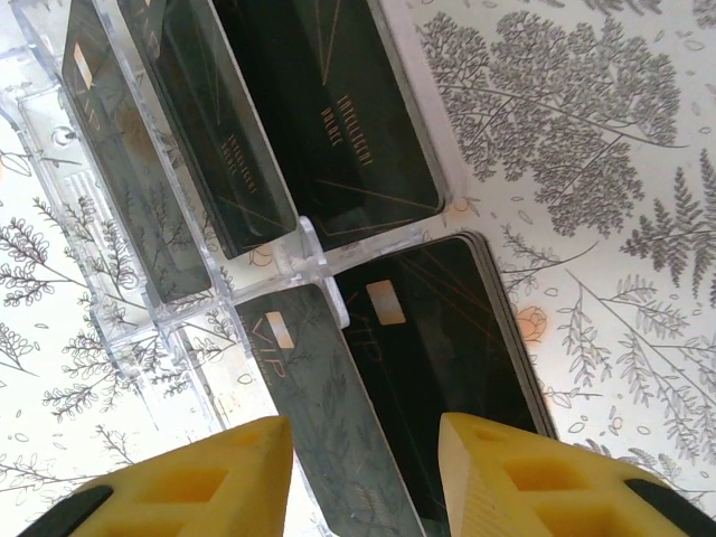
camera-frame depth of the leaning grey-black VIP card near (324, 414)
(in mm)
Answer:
about 118 mm
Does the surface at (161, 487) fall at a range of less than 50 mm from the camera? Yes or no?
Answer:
no
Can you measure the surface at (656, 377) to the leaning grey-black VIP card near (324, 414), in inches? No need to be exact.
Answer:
about 8 in
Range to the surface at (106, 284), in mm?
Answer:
about 175 mm
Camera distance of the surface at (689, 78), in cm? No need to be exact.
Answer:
about 22 cm
